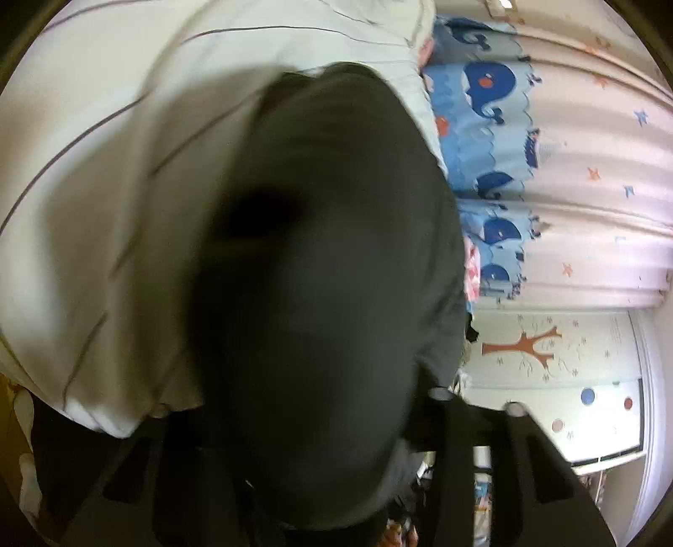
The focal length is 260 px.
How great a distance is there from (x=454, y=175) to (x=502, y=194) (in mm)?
323

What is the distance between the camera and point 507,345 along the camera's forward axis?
1500mm

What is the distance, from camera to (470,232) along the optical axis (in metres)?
1.129

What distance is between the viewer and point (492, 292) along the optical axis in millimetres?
1524

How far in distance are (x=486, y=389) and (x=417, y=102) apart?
1.655 m

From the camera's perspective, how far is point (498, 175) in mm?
983

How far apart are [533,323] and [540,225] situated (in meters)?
0.912

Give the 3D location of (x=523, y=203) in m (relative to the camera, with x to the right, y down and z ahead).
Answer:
(0.911, -0.378, 0.989)

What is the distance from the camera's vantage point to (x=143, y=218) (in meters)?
0.079

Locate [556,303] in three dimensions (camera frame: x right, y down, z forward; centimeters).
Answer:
(157.0, 17.0, 135.8)

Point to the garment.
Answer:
(329,295)

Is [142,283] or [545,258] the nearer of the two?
[142,283]

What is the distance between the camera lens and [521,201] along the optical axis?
1007 mm

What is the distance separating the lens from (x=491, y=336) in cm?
159.2

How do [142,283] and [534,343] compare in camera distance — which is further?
[534,343]

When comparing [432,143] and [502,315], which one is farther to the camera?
[502,315]

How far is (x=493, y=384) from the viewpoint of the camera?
54.63 inches

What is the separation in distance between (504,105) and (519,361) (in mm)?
1556
